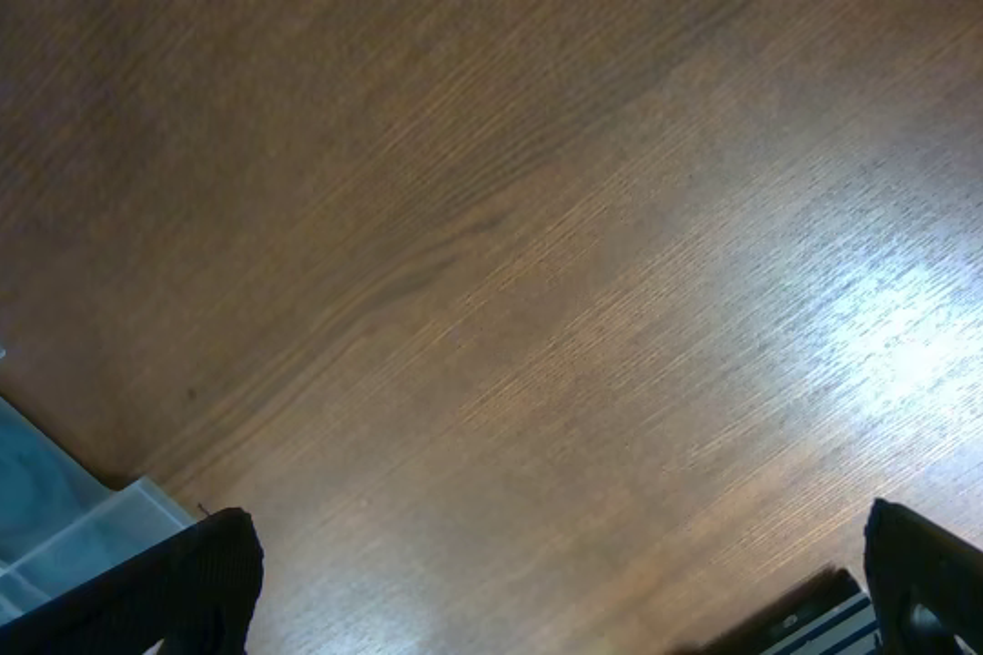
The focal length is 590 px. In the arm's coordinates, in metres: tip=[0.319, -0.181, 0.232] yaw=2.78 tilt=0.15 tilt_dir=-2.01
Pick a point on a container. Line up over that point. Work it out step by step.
Container: pixel (37, 519)
Spot straight below the gripper: (538, 267)
Error right in the picture ≈ -0.292 m
Error up in the picture ≈ -0.147 m
Picture right, in the arm's axes = (cos(yaw), sin(yaw)) = (cos(2.78), sin(2.78)) = (-0.935, 0.354)
Picture up, in the arm's axes = (-sin(yaw), cos(yaw)) = (-0.354, -0.935)
Move = error right × picture right + error up × picture up = -0.292 × (-0.935, 0.354) + (-0.147) × (-0.354, -0.935) = (0.325, 0.034) m
Target = tip + move = (0.319, -0.181) + (0.325, 0.034) = (0.644, -0.147) m
Length of the move = √(0.325² + 0.034²) = 0.327 m
Lined up already (within 0.02 m)? 0.327 ≥ 0.02, so no
